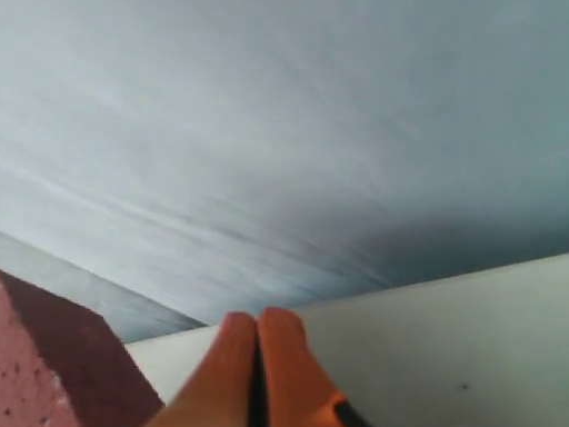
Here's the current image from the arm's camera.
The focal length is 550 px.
what is distance between the point at (62, 33) and the point at (336, 405)
Measure in cm. Roughly is fine. Don't use digits.
eleven centimetres
Depth to the point at (62, 33), please. Measure in cm. Roughly is fine. Don't use digits.
fourteen centimetres
In this picture, how far from the camera is the point at (157, 95)? Measure in cm. Roughly is fine. Don't use digits.
fifteen centimetres
What is the depth value of the point at (499, 311)? Measure in cm. Roughly is fine. Don't use digits.
nineteen centimetres
Tell me if the point at (492, 325) is beyond 13 centimetres from the camera.
yes
Can you tell if the point at (398, 73) is more than 9 centimetres away from the camera?
yes
